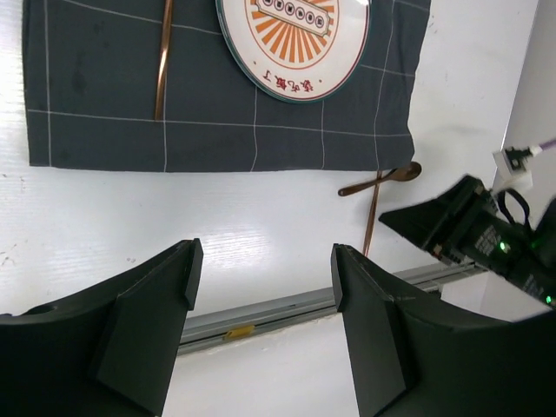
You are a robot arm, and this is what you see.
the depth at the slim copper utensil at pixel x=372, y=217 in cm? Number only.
53.2
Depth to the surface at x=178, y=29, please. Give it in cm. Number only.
31.9
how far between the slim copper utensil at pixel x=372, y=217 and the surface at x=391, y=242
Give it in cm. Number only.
7.9
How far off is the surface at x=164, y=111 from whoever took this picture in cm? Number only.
33.0
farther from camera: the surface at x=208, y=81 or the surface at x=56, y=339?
surface at x=208, y=81
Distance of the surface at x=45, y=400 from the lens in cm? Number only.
6.1
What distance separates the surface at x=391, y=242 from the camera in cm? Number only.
58.0
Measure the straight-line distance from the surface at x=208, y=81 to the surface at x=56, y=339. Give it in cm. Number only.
32.6
